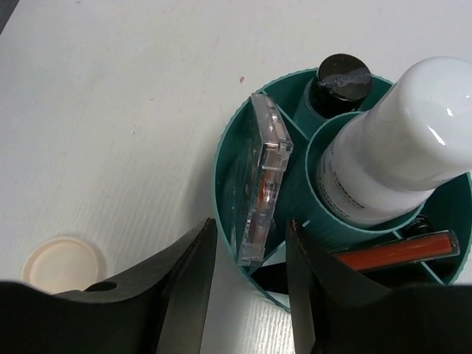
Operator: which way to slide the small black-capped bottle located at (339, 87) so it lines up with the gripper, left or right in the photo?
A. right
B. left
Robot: B
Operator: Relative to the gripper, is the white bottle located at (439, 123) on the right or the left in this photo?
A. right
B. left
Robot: A
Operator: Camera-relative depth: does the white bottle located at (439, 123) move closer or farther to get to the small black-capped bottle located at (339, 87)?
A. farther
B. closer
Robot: A
